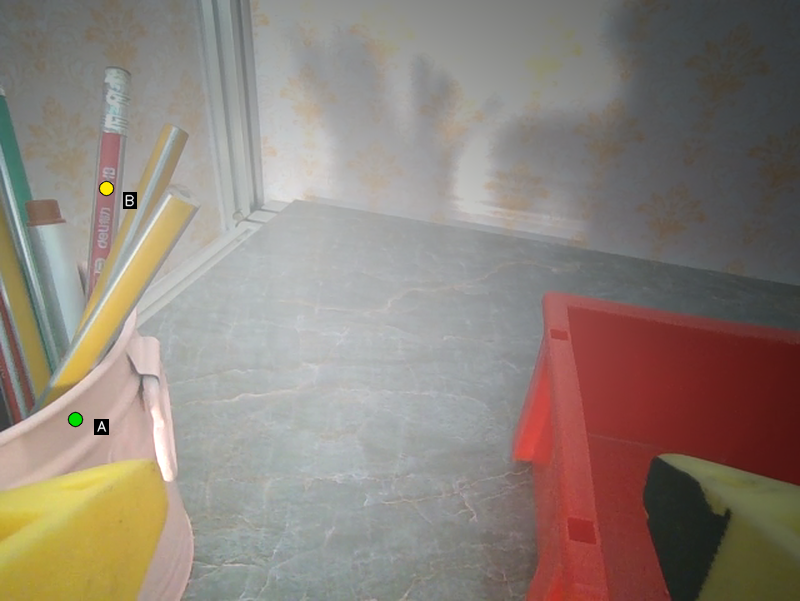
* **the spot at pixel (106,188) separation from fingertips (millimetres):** 124
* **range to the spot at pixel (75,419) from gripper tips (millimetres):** 81
